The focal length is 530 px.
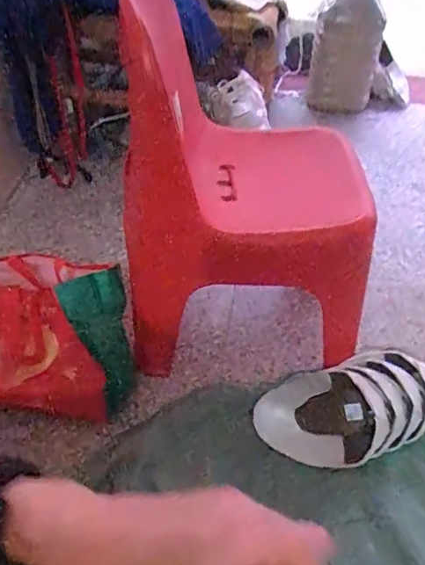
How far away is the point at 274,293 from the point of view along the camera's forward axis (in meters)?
1.082

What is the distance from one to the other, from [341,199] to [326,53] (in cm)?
91.4

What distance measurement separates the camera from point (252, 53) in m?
1.645

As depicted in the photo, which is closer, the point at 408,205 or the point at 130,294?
the point at 130,294

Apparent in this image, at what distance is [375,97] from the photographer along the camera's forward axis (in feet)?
6.189

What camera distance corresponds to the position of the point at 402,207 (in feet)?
4.676

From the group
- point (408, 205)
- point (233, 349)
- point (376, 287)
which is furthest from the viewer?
point (408, 205)

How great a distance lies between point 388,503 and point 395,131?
1295 mm

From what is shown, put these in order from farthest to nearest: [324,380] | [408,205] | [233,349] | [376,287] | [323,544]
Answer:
1. [408,205]
2. [376,287]
3. [233,349]
4. [324,380]
5. [323,544]

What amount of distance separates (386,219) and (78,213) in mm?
798

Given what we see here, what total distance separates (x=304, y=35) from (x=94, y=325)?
1.567m

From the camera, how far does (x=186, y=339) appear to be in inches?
40.33

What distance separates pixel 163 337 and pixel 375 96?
4.598 feet

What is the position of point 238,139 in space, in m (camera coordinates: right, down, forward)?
(0.044, -0.246, 0.907)

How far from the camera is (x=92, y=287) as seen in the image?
0.880 meters

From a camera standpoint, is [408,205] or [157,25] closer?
[157,25]

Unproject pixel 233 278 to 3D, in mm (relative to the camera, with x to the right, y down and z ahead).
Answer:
(33, -5, 829)

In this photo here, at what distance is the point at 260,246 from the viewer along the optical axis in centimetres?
78.2

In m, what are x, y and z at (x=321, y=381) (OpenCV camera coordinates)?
(0.179, 0.163, 0.865)

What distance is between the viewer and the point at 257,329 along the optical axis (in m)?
1.067

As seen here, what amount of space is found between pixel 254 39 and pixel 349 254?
1.045m

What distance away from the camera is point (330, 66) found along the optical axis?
1.745 metres

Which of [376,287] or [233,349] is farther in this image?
[376,287]
